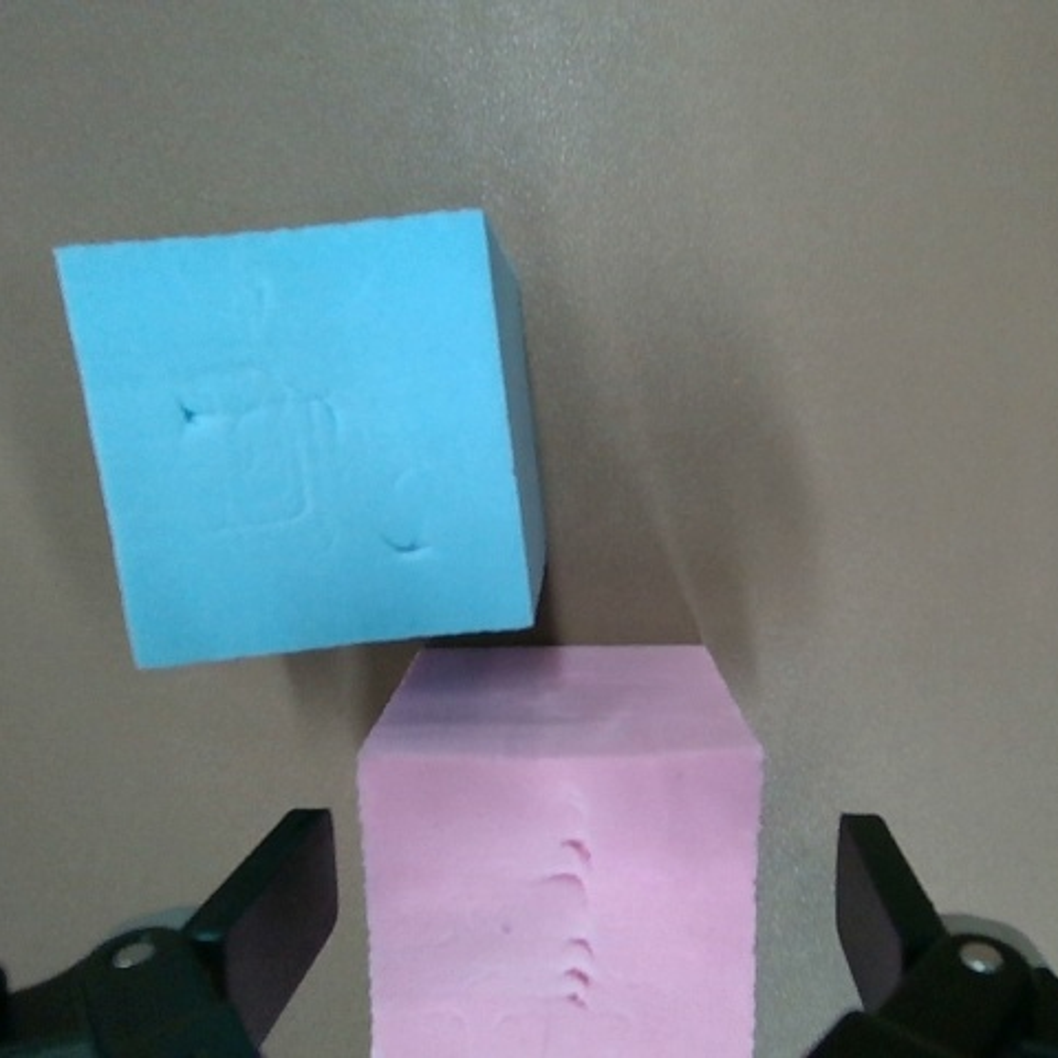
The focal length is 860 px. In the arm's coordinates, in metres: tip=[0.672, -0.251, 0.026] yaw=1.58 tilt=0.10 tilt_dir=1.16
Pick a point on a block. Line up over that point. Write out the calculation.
Block: pixel (307, 395)
Where the gripper would land: (586, 861)
Error right in the image ≈ -0.038 m
Error up in the image ≈ 0.088 m
Image right, in the arm's axes = (cos(yaw), sin(yaw)) = (cos(1.58), sin(1.58)) = (-0.009, 1.000)
Image up, in the arm's axes = (-sin(yaw), cos(yaw)) = (-1.000, -0.009)
Move = error right × image right + error up × image up = -0.038 × (-0.009, 1.000) + 0.088 × (-1.000, -0.009) = (-0.088, -0.039) m
New position = tip + move = (0.672, -0.251) + (-0.088, -0.039) = (0.584, -0.290) m
Distance to move = √((-0.088)² + (-0.039)²) = 0.096 m
Lined up to begin with (within 0.02 m)? 0.096 ≥ 0.02, so no
